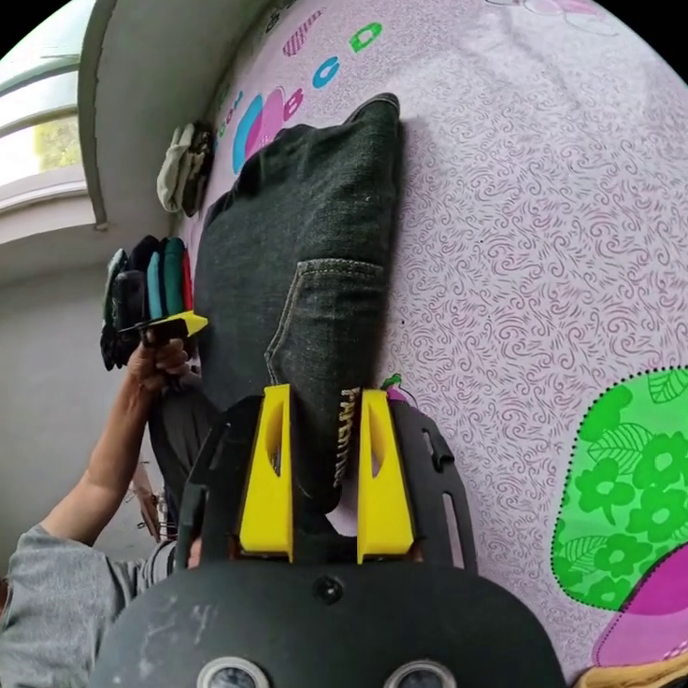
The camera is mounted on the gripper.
> Is the distance from the camera to the spot at pixel (533,265) greater than the distance to the spot at pixel (478,241)? Yes or no?
No.
> For the spot at pixel (404,536) and the spot at pixel (408,207), which is farther from the camera? Reply in plain English.
The spot at pixel (408,207) is further.
> does the spot at pixel (145,190) exceed 61 cm in distance from the camera
Yes or no?
Yes.
> Please estimate how far the spot at pixel (408,207) lies from the spot at pixel (404,536). I need it in cm. Reply in plain English.
Estimated: 16.6 cm.
> Need depth of the spot at pixel (199,488) from the camera. I need it in cm. Reply in plain English.
Somewhere near 6.2 cm.
> From where this photo was taken, how far away is the spot at pixel (417,483) (cm)? Reply in plain English.
Looks like 7.0 cm.
